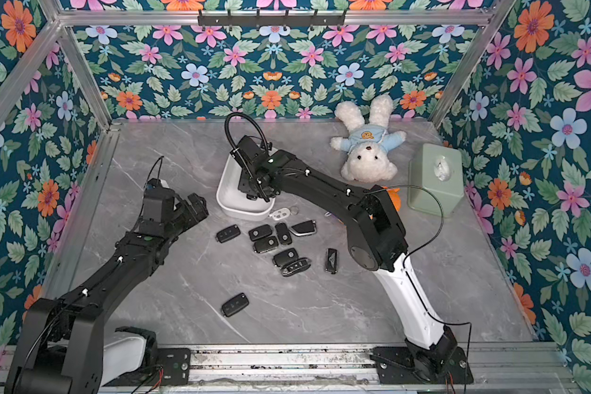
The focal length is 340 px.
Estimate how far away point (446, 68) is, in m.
1.10
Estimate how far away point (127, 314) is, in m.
0.83
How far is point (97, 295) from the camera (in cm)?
47.8
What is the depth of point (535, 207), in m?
0.85
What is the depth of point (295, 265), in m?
0.88
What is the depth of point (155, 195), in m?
0.70
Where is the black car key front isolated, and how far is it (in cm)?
(237, 303), 82.7 cm
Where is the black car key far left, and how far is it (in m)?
(223, 235), 0.941 m
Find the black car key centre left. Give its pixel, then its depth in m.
(264, 230), 0.951 m
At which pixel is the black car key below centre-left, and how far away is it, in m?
(268, 243), 0.920 m
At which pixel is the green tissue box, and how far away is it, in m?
(436, 180), 0.961 m
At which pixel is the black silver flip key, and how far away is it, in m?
(301, 229), 0.958 m
